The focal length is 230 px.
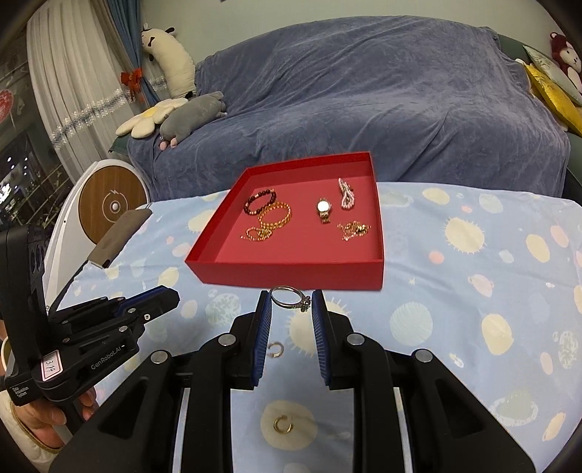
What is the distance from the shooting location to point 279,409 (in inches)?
6.47

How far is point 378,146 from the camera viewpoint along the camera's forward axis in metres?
0.681

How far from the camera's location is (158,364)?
6.0 centimetres

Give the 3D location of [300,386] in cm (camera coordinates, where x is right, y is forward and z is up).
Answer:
(0.9, 17.8, -13.9)

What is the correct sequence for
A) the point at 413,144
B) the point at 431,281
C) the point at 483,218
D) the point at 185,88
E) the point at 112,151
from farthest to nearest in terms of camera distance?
the point at 185,88 > the point at 112,151 > the point at 413,144 > the point at 483,218 > the point at 431,281

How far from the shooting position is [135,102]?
1.208 m

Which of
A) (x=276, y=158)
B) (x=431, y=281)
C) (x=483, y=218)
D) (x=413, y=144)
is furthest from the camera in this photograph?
(x=276, y=158)

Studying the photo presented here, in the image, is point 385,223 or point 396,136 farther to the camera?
point 396,136

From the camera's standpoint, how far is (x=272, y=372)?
194 millimetres

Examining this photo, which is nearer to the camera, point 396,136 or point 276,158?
point 396,136

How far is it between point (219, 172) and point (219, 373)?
0.994 metres

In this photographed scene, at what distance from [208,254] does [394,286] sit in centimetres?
25.5

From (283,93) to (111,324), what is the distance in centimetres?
122.8

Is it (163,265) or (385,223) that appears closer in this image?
(385,223)

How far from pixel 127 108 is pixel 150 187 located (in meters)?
0.755

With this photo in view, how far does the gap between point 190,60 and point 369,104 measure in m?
1.536

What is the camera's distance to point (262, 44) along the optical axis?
1041mm

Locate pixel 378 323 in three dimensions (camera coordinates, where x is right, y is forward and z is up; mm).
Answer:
(88, 204, -87)

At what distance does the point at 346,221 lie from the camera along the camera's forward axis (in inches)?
12.54

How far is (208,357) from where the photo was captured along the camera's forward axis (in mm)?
67

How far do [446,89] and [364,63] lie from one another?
0.414 meters

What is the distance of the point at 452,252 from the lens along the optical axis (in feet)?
0.756

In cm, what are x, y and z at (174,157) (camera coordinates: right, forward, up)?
(-59.6, 100.5, 40.2)
